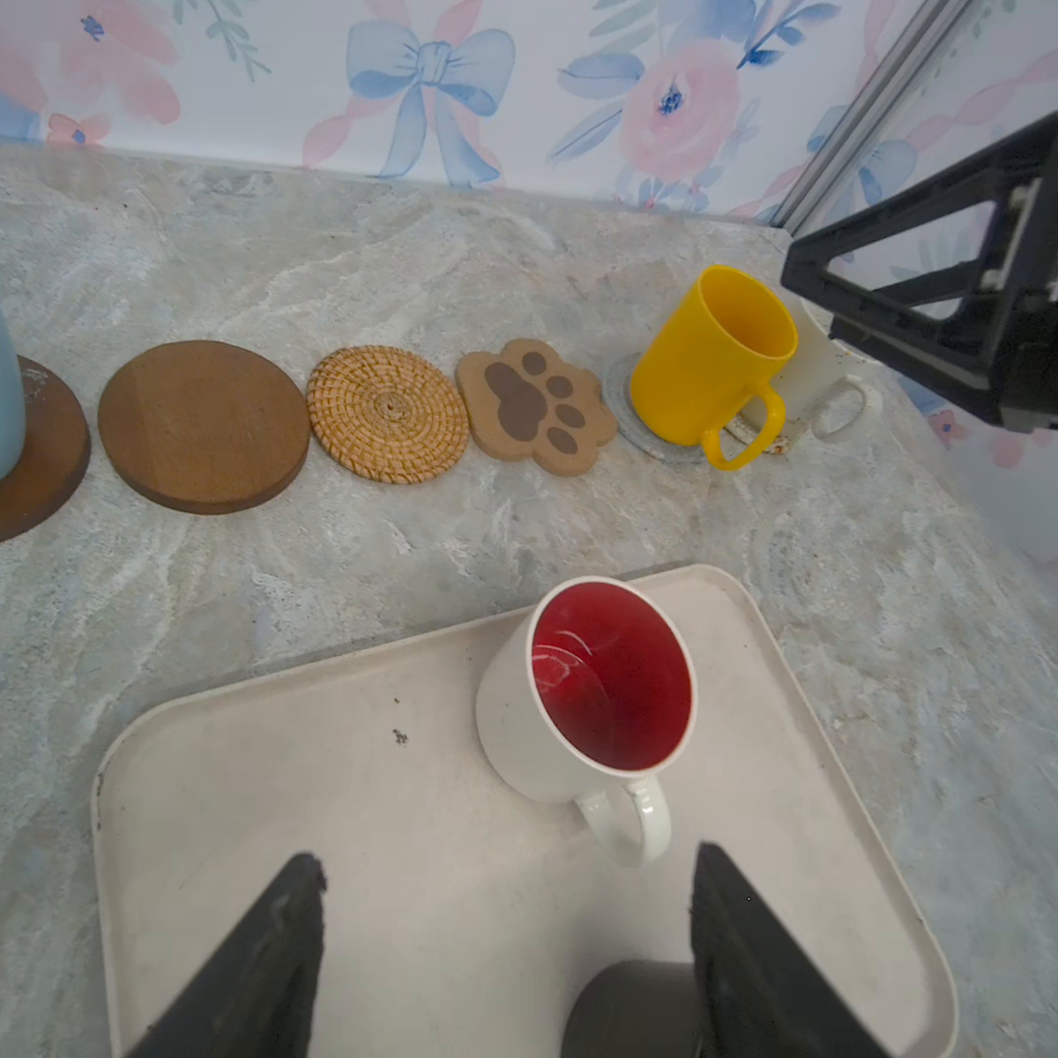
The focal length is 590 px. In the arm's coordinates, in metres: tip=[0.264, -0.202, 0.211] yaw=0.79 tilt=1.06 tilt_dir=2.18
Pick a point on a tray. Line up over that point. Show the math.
Tray: at (478, 901)
Spot straight below the gripper: (345, 929)
Error right in the picture ≈ 0.059 m
Error up in the picture ≈ 0.010 m
Picture right, in the arm's axes = (cos(yaw), sin(yaw)) = (cos(0.79), sin(0.79)) = (0.704, 0.710)
Picture up, in the arm's axes = (-sin(yaw), cos(yaw)) = (-0.710, 0.704)
Move = error right × picture right + error up × picture up = 0.059 × (0.704, 0.710) + 0.010 × (-0.710, 0.704) = (0.034, 0.049) m
Goal = tip + move = (0.264, -0.202) + (0.034, 0.049) = (0.298, -0.153) m
Distance to move = √(0.034² + 0.049²) = 0.060 m
Already lined up (within 0.02 m)? 0.060 ≥ 0.02, so no
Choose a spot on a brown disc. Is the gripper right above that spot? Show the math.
Brown disc: at (202, 409)
Spot straight below the gripper: (345, 929)
Error right in the picture ≈ -0.111 m
Error up in the picture ≈ 0.236 m
Picture right, in the arm's axes = (cos(yaw), sin(yaw)) = (cos(0.79), sin(0.79)) = (0.704, 0.710)
Picture up, in the arm's axes = (-sin(yaw), cos(yaw)) = (-0.710, 0.704)
Move = error right × picture right + error up × picture up = -0.111 × (0.704, 0.710) + 0.236 × (-0.710, 0.704) = (-0.246, 0.087) m
Goal = tip + move = (0.264, -0.202) + (-0.246, 0.087) = (0.018, -0.115) m
Distance to move = √((-0.246)² + 0.087²) = 0.261 m
Lined up (within 0.02 m)? 0.261 ≥ 0.02, so no
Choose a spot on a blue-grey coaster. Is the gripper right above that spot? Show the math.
Blue-grey coaster: at (678, 453)
Spot straight below the gripper: (345, 929)
Error right in the picture ≈ 0.217 m
Error up in the picture ≈ 0.295 m
Picture right, in the arm's axes = (cos(yaw), sin(yaw)) = (cos(0.79), sin(0.79)) = (0.704, 0.710)
Picture up, in the arm's axes = (-sin(yaw), cos(yaw)) = (-0.710, 0.704)
Move = error right × picture right + error up × picture up = 0.217 × (0.704, 0.710) + 0.295 × (-0.710, 0.704) = (-0.057, 0.362) m
Goal = tip + move = (0.264, -0.202) + (-0.057, 0.362) = (0.207, 0.160) m
Distance to move = √((-0.057)² + 0.362²) = 0.366 m
Lined up (within 0.02 m)? 0.366 ≥ 0.02, so no
